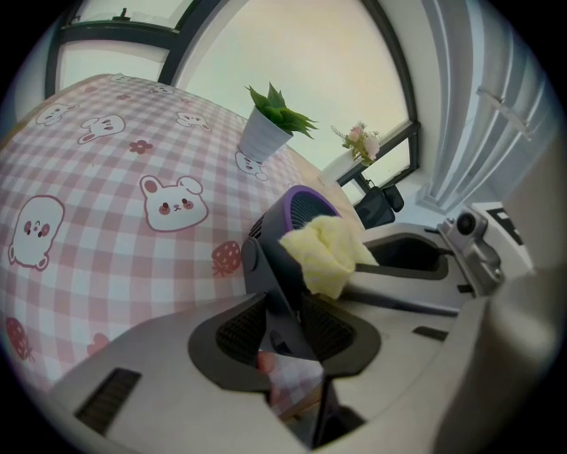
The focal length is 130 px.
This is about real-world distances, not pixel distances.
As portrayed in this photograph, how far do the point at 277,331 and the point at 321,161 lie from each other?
2.862ft

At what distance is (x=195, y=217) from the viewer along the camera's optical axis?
0.466 feet

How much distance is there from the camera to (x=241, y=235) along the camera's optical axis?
174 millimetres

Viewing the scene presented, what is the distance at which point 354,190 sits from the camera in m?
1.633

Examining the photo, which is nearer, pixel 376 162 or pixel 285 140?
pixel 285 140

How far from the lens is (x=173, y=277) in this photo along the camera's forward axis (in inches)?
3.91

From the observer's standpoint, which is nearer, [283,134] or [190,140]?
[190,140]

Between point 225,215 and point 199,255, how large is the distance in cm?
6.5

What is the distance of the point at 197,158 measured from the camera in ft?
0.604

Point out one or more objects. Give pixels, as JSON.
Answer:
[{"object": "fan", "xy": [298, 213]}]

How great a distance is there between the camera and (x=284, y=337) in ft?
0.308

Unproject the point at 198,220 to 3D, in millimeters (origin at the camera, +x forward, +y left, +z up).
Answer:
(144, 100, 8)

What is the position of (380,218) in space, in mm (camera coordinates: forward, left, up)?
(1401, -1171, 98)

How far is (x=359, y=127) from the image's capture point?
417mm

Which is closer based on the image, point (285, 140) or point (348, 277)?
point (348, 277)

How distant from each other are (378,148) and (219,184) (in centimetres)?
57.6

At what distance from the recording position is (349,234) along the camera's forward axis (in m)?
0.069

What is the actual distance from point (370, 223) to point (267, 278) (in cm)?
171.2
